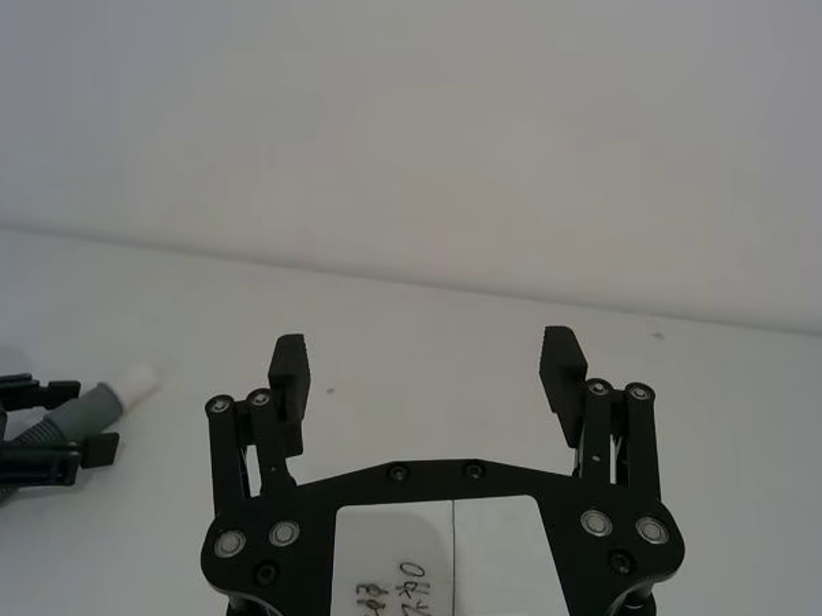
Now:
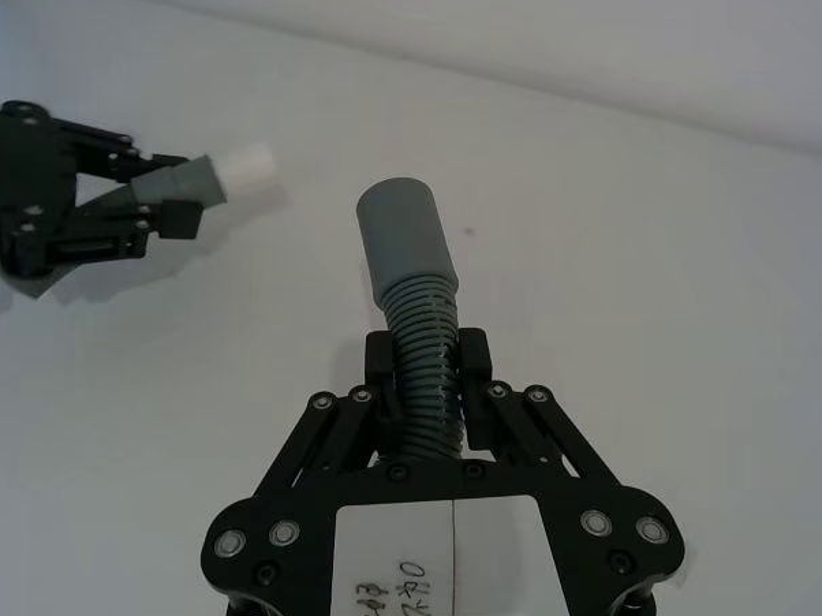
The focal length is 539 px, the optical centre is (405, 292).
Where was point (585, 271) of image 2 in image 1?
[420, 424]
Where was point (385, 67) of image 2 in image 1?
[266, 284]
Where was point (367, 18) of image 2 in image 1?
[252, 248]
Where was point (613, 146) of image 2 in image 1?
[438, 333]
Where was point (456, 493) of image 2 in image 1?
on the gripper
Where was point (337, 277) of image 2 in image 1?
hidden
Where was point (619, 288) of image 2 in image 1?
[445, 434]
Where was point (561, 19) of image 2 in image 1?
[395, 247]
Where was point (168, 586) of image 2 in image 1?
out of view
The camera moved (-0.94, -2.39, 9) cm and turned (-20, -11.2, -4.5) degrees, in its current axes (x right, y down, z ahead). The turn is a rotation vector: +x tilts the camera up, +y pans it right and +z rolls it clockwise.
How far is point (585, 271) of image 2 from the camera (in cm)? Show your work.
In image 1: (420, 424)
Lens distortion: small
With the camera's turn undone = (420, 424) rotated by (20, 11.2, 4.5) degrees = (524, 238)
Parallax in x = 524 − 585 = -61 px
Pixels from centre = 524 − 405 = 119 px
Depth = (focal length × move right − pixels from centre × move ahead) ÷ parallax = (539 × (-0.94) − 119 × 9) ÷ (-61) = (-506.66 − 1071) ÷ (-61) = -1577.66 ÷ (-61) = 25.9 cm
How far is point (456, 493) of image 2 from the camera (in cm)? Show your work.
In image 1: it moves with the camera, so can't triangulate
Depth ≈ 11.3 cm
